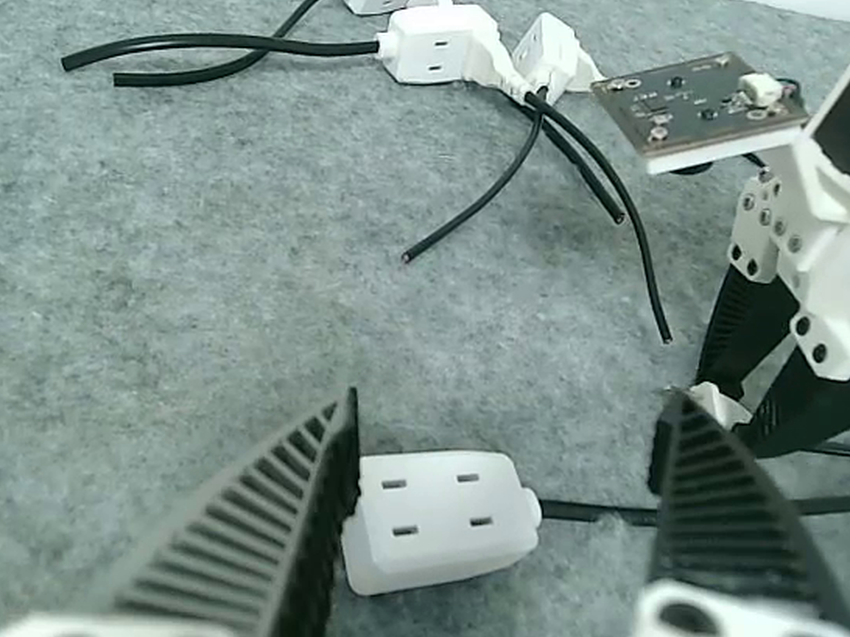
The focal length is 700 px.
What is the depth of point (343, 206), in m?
0.26
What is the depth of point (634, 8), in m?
0.46
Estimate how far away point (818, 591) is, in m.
0.08
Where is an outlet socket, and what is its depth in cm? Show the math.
Position in the image: (436, 519)
Opposite edges: (436, 452), (444, 581)
Size in pixels = sqrt((444 - 436)**2 + (581 - 452)**2) = 129 px
True size ~ 3.1 cm
Depth = focal length * true size / size in pixels = 700 * 3.1 / 129 = 16.8 cm
